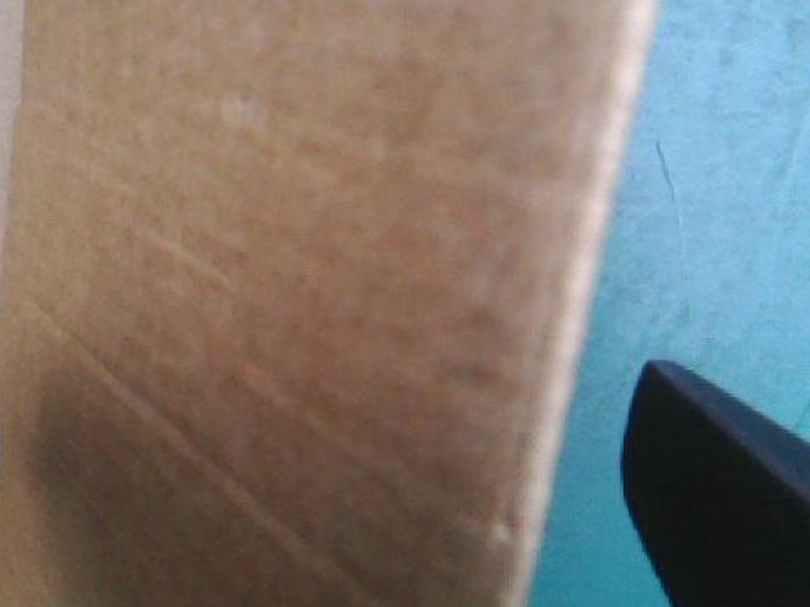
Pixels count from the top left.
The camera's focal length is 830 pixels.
What left-right and up-down translation of the end effector aligns it with the teal-green cover located at x=755, y=140, leaving depth alone?
right 84 mm; up 28 mm
What's the approach distance from the fingertips to the teal-green cover located at x=755, y=140?
48 mm
